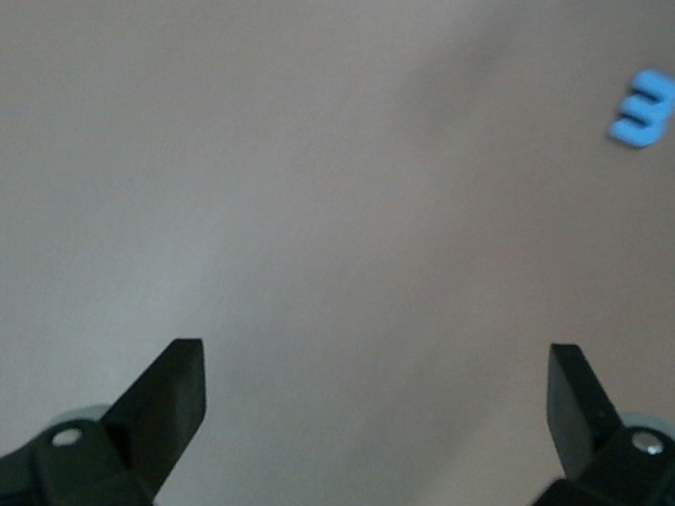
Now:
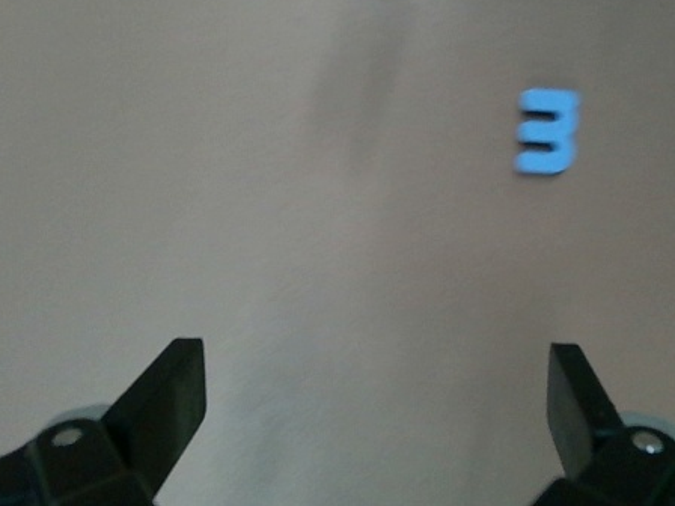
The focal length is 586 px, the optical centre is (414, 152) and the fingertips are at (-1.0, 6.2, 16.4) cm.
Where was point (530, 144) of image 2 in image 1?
[627, 117]
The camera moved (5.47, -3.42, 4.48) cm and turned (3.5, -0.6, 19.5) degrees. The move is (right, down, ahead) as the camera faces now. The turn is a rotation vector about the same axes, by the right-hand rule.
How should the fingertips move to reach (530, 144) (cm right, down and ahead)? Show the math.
Same point in image 1: (627, 117)
Lens distortion: small
Without the rotation = (627, 117) rotated by (-3.5, 0.6, -19.5) degrees = (615, 82)
Disparity in x = 615 − 530 = 85 px
Pixels from centre = 615 − 414 = 201 px
Depth = (focal length × move right − pixels from centre × move ahead) ÷ disparity = (586 × 5.47 − 201 × 4.48) ÷ 85 = (3205.42 − 900.48) ÷ 85 = 2304.94 ÷ 85 = 27.1 cm
Right of the camera = (x − centre x) × depth ÷ focal length = (530 − 414) × 27.1 ÷ 586 = 5.4 cm
Down from the camera = (y − centre y) × depth ÷ focal length = (144 − 152) × 27.1 ÷ 586 = -0.4 cm
From the fingertips = (right, down, depth) − fingertips = (5.4, -0.4, 27.1) − (-1.0, 6.2, 16.4) = (6.4, -6.6, 10.7) cm
Between the fingers? no
